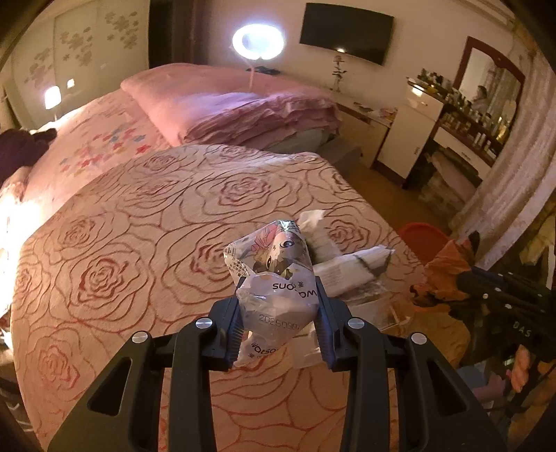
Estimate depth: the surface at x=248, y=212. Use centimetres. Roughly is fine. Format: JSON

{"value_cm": 28}

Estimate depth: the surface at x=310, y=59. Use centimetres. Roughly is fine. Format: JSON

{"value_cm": 169}

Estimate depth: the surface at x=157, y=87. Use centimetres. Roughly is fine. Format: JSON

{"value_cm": 75}

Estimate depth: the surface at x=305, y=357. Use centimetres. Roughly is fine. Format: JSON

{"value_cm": 16}

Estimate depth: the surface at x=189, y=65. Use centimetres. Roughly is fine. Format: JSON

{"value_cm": 128}

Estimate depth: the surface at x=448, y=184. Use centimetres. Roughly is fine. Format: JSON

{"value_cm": 116}

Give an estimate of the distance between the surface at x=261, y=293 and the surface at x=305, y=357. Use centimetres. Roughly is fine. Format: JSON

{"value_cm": 11}

